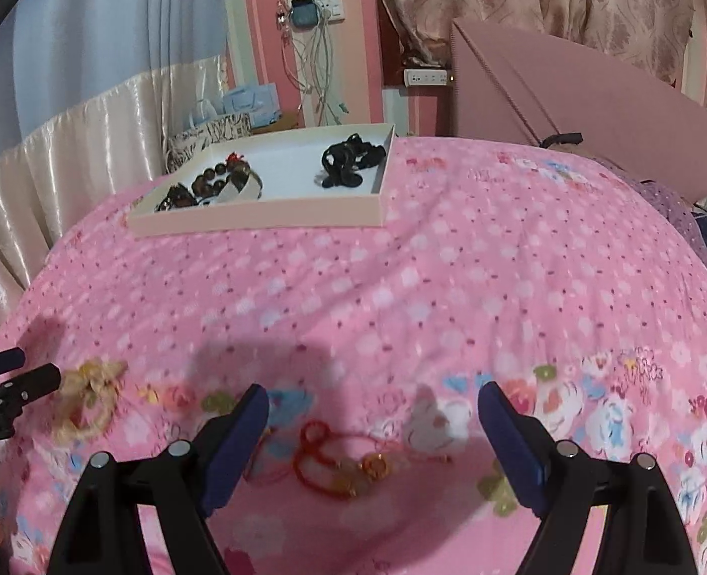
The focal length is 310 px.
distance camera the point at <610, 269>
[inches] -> Estimated at 8.0 in.
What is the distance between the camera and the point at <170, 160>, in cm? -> Roughly 70.0 cm.
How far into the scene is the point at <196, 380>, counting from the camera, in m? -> The depth is 0.179 m.
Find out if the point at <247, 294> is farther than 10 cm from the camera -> Yes
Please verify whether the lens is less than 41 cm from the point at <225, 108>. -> No
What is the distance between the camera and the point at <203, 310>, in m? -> Maybe 0.227 m.
